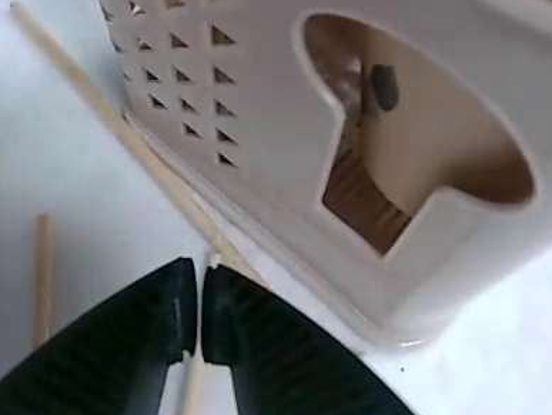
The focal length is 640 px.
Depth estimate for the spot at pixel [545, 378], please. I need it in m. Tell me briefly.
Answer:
The spot at pixel [545, 378] lies at roughly 0.216 m from the camera.
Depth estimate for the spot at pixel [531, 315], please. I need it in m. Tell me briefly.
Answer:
The spot at pixel [531, 315] lies at roughly 0.224 m from the camera.
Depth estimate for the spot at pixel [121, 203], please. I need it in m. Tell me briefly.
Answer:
The spot at pixel [121, 203] lies at roughly 0.230 m from the camera.
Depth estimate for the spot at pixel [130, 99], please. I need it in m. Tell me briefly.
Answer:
The spot at pixel [130, 99] lies at roughly 0.224 m from the camera.
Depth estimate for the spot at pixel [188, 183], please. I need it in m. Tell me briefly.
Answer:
The spot at pixel [188, 183] lies at roughly 0.231 m from the camera.
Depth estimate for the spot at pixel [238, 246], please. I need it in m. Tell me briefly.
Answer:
The spot at pixel [238, 246] lies at roughly 0.226 m from the camera.
